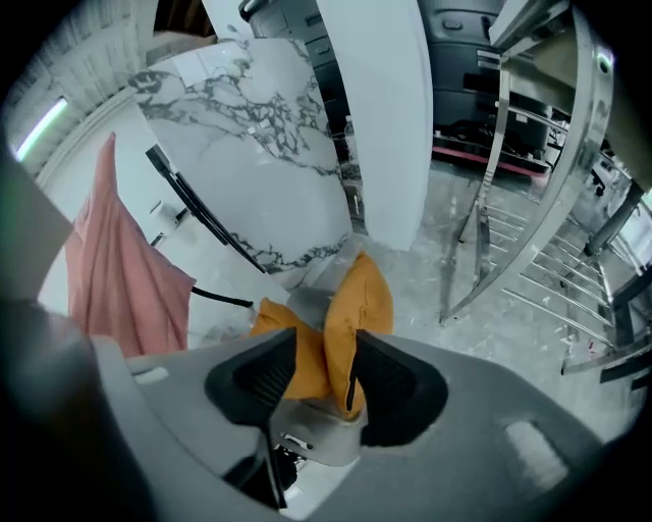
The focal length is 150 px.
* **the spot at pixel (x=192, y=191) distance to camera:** 24.0 centimetres.
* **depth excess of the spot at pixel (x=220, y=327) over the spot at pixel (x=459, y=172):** 22.1 centimetres.
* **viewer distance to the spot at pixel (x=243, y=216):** 34.3 centimetres.
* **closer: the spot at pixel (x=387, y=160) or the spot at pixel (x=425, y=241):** The spot at pixel (x=387, y=160).
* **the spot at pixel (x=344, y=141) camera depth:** 63.3 centimetres.
